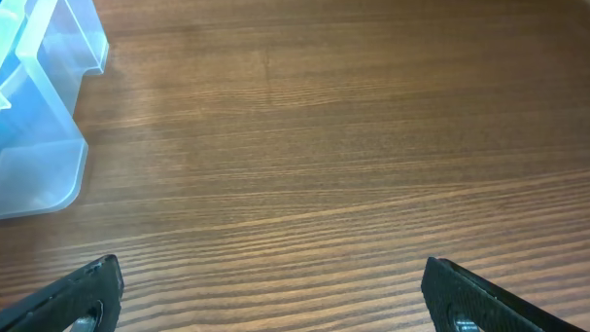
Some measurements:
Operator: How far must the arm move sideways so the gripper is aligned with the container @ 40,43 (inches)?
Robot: Estimate: 7.1 in to the left.
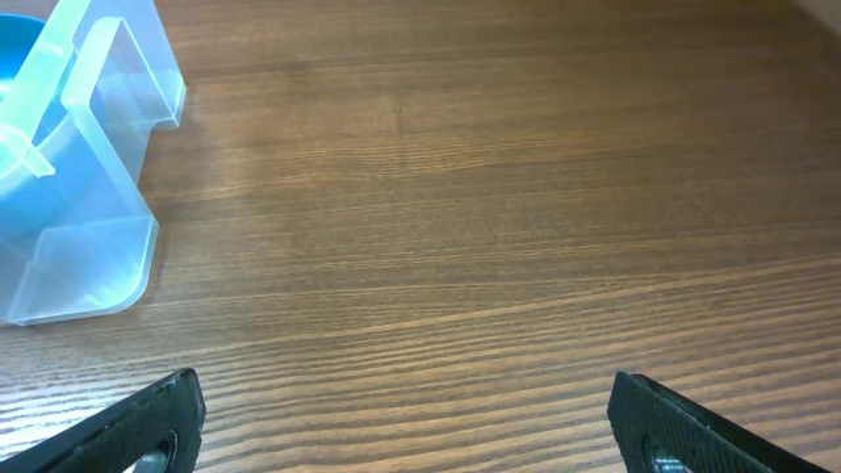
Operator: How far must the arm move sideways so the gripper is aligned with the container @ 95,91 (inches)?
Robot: Estimate: 7.3 in to the left.
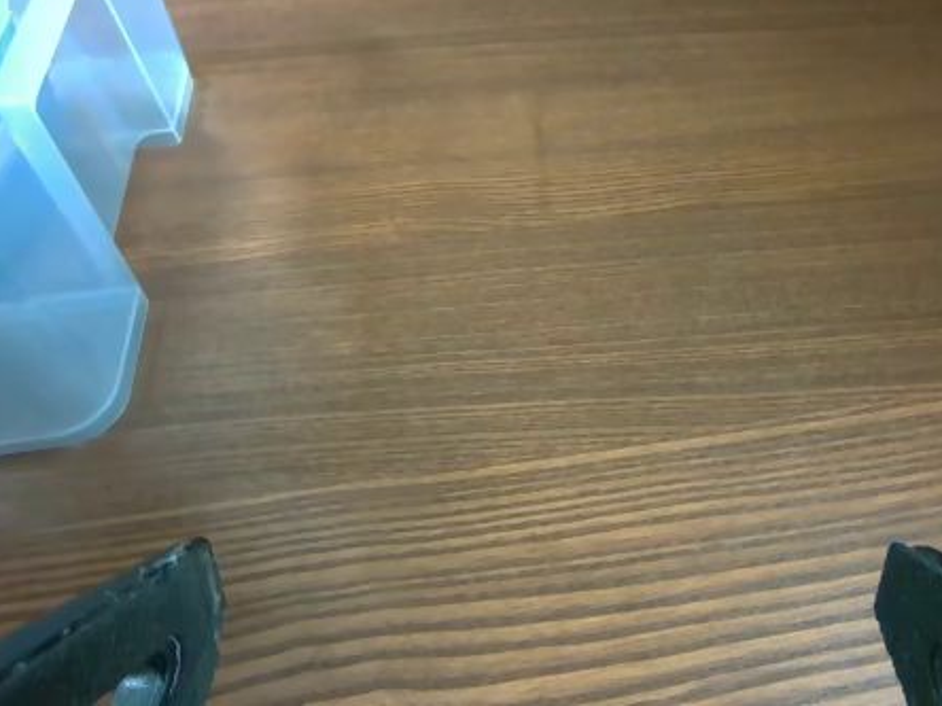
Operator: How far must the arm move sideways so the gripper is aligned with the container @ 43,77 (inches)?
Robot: Estimate: 7.1 in to the left.
